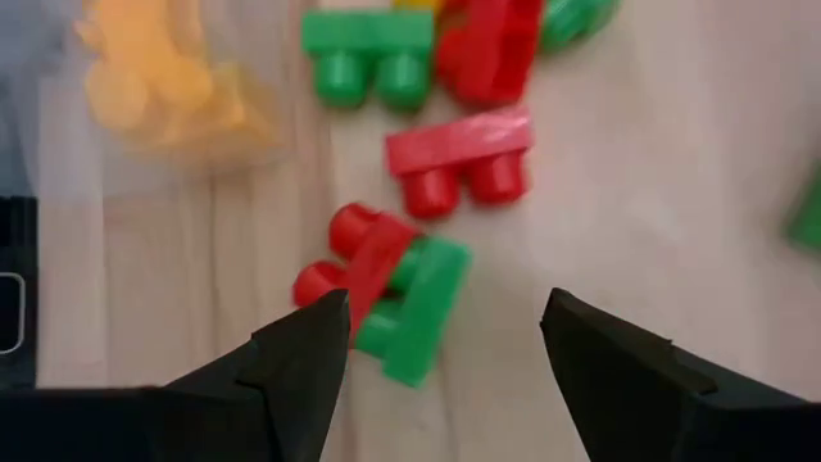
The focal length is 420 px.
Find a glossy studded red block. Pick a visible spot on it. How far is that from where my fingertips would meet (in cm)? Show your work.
Where the fingertips would meet: at (451, 304), depth ~ 10.9 cm
Glossy studded red block: at (471, 148), depth ~ 17.8 cm
Ahead = object depth - fingertip depth = 17.8 - 10.9 = 6.9 cm
Right of the fingertips ~ 1.5 cm
Down from the fingertips ~ -5.5 cm
Distance = sqrt(ahead**2 + right**2 + down**2) = sqrt(6.9**2 + 1.5**2 + (-5.5)**2) = 9.0 cm
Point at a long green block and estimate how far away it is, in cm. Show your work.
Location: (400, 335)
Opposite edges: (386, 374), (443, 239)
Size in the image = sqrt((443 - 386)**2 + (374 - 239)**2) = 147 px
True size ~ 6.1 cm
Distance = focal length * true size / size in the image = 420 * 6.1 / 147 = 17.4 cm
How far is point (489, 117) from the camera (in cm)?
17.6
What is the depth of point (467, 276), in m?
0.201
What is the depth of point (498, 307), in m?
0.198
